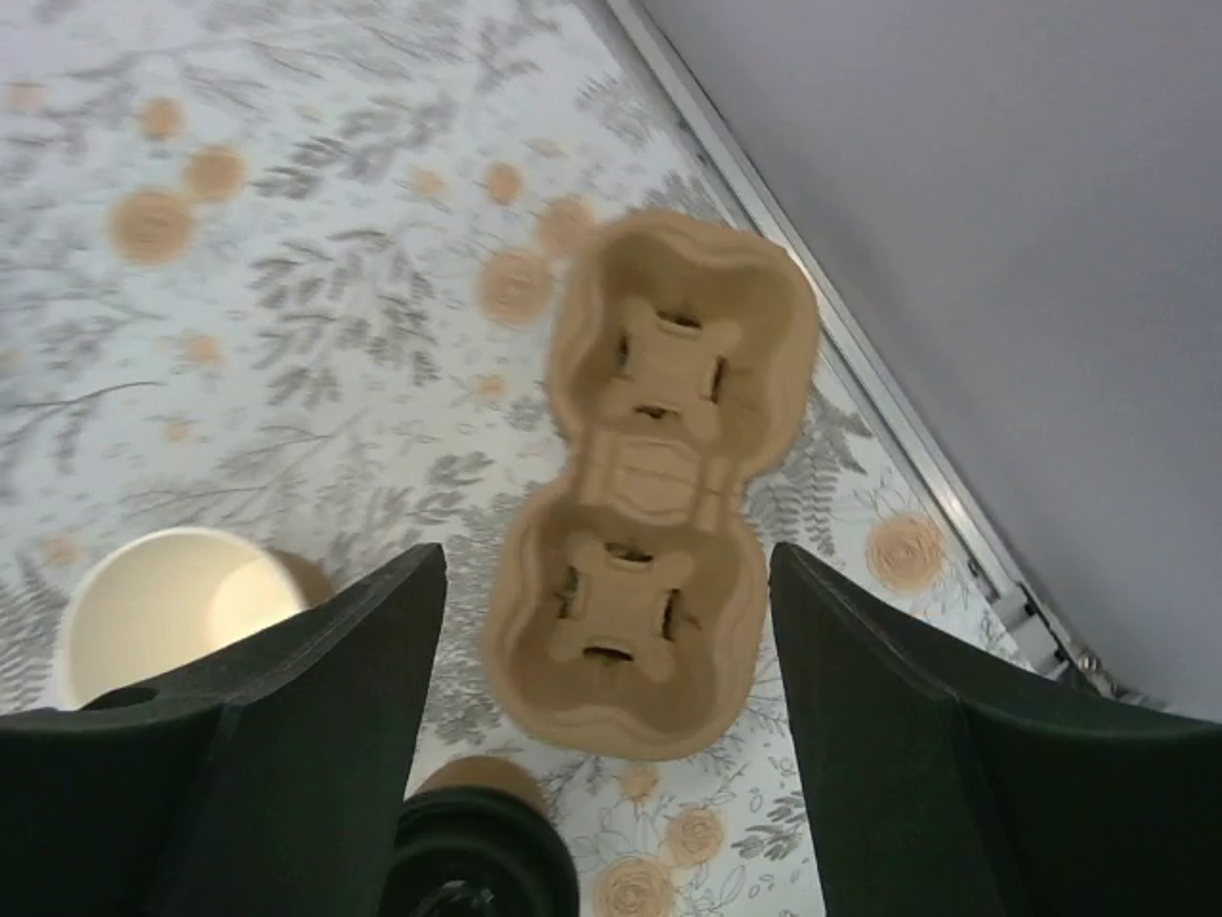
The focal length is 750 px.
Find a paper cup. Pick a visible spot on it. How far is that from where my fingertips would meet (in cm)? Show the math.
Where the fingertips would meet: pixel (604, 563), depth ≈ 14.9 cm
Paper cup: pixel (180, 593), depth ≈ 31.0 cm
Forward = object depth - fingertip depth = 31.0 - 14.9 = 16.1 cm
Right of the fingertips ≈ -17.9 cm
Down from the fingertips ≈ 3.4 cm
Distance = √(forward² + right² + down²) = √(16.1² + (-17.9)² + 3.4²) = 24.3 cm
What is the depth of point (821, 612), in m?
0.113
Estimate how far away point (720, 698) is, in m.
0.288
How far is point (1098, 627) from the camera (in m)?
0.394
